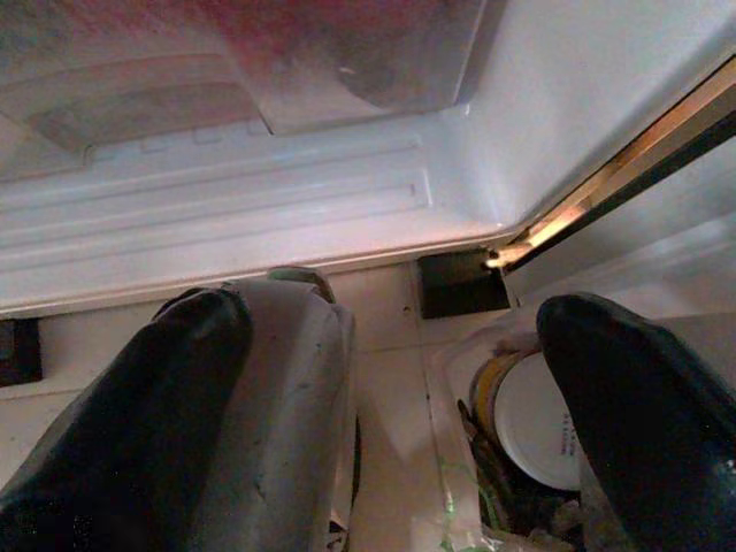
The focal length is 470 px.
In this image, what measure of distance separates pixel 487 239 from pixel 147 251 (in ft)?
1.034

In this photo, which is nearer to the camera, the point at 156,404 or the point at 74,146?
the point at 156,404

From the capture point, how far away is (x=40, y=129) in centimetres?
39.7

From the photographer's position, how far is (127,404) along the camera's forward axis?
0.061 meters

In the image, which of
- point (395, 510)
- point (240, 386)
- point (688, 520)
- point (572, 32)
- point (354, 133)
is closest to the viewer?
point (688, 520)

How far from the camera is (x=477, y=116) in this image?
1.168ft

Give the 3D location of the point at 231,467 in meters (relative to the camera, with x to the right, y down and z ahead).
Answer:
(-0.027, 0.038, 0.089)

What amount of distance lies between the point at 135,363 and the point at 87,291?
0.437 m

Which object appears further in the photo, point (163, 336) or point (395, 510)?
point (395, 510)

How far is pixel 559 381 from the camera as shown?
0.098m

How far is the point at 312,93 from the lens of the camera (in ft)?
1.264

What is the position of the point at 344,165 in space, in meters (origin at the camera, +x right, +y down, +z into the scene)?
(-0.021, -0.089, 0.392)

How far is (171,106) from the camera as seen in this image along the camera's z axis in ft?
1.283

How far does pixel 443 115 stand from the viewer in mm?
391

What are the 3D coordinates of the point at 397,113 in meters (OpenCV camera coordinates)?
(0.024, -0.133, 0.394)

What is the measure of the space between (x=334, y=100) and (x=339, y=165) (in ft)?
0.176

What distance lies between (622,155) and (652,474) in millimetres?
186

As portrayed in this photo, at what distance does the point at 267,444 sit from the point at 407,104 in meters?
0.345

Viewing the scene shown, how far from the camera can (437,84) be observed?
37.2cm

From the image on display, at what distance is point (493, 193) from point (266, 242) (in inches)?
8.19

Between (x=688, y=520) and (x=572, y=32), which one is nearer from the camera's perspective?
(x=688, y=520)

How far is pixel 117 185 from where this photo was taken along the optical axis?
1.333ft

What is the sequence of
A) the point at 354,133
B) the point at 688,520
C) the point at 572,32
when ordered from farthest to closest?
the point at 354,133 > the point at 572,32 > the point at 688,520
